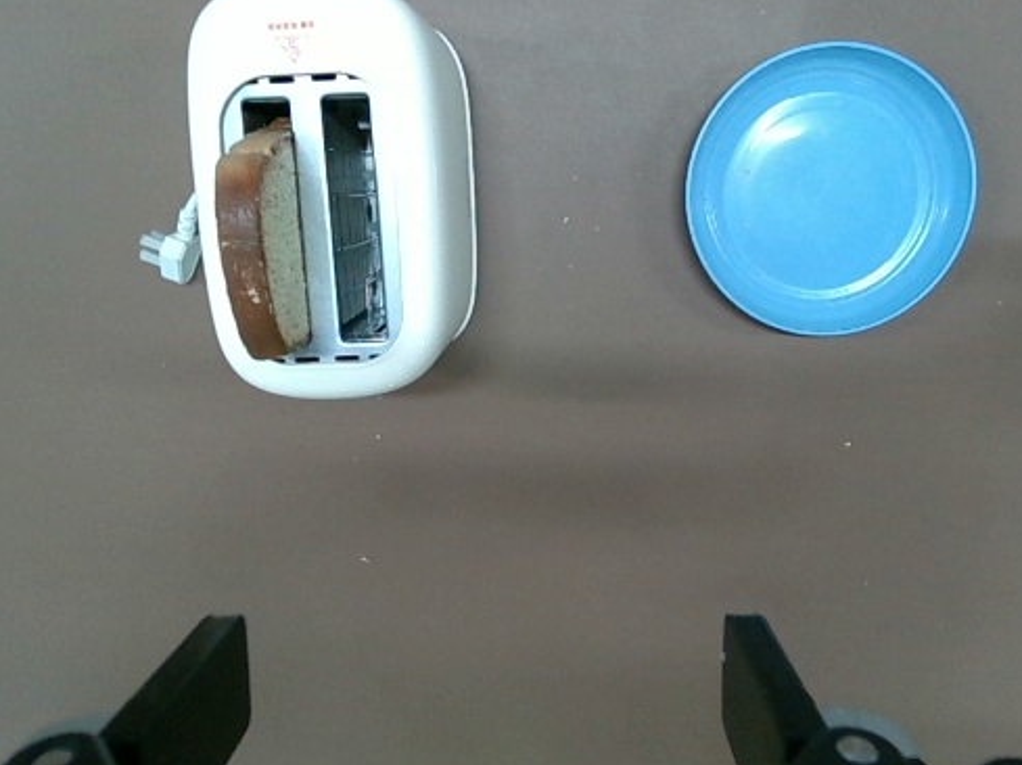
Which one is more distant from the lens: the white toaster or the blue plate? blue plate
How wide is the blue plate, so I know how far to open the claw? Give it in millimeters. Number only. 198
What is the true 3D distance from the blue plate at (830, 187) to the white toaster at (414, 153)? Give it in millimeters. Number only. 306
